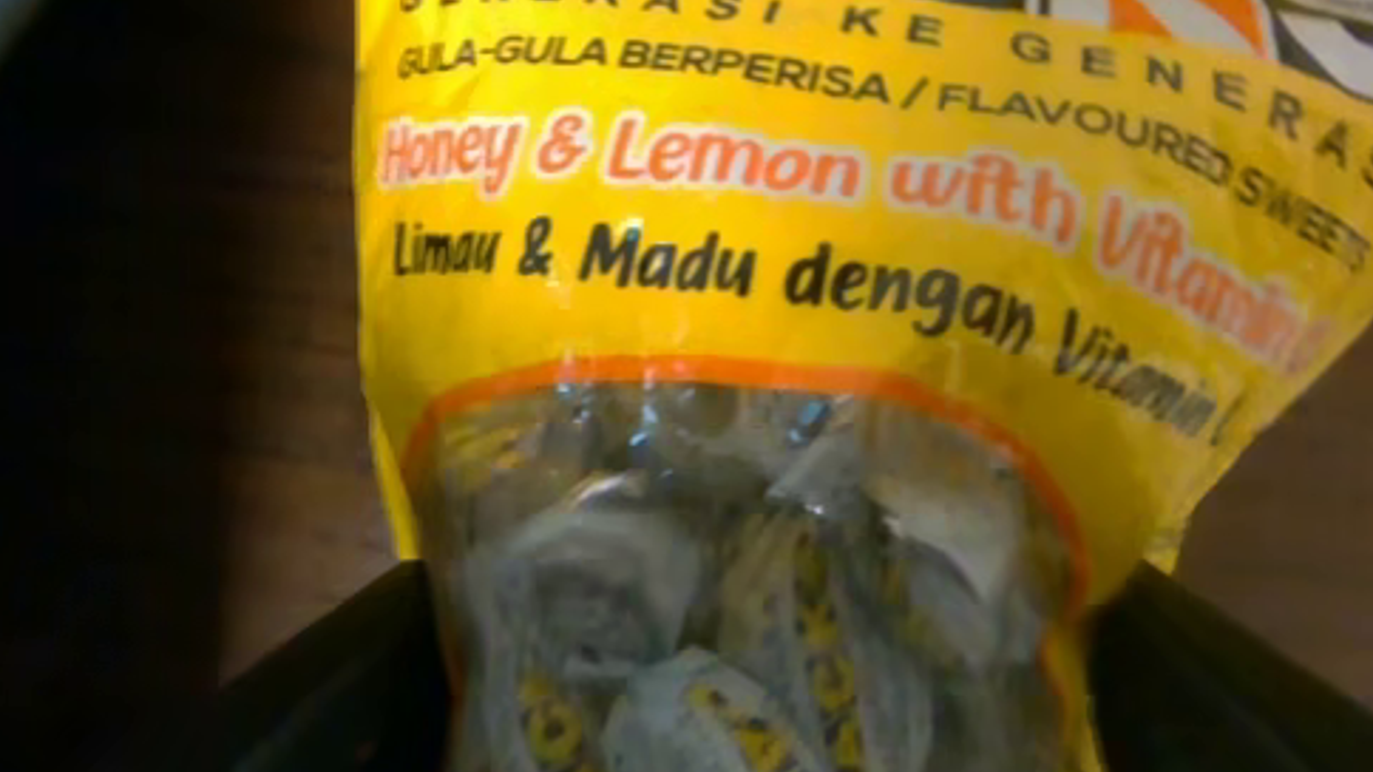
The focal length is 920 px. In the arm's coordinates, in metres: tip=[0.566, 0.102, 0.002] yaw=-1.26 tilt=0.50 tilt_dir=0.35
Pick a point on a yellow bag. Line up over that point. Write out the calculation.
Yellow bag: pixel (929, 114)
Where the gripper would land: (752, 631)
Offset right in the image ~ 0.014 m
Offset up in the image ~ 0.048 m
Image right, in the arm's axes = (cos(yaw), sin(yaw)) = (cos(-1.26), sin(-1.26)) = (0.306, -0.952)
Image up, in the arm's axes = (-sin(yaw), cos(yaw)) = (0.952, 0.306)
Move = offset right * image right + offset up * image up = 0.014 * (0.306, -0.952) + 0.048 * (0.952, 0.306) = (0.050, 0.001) m
Target = tip + move = (0.566, 0.102) + (0.050, 0.001) = (0.616, 0.103) m
Distance to move = sqrt(0.050**2 + 0.001**2) = 0.050 m
Lined up before the move (within 0.02 m)? 0.050 >= 0.02, so no
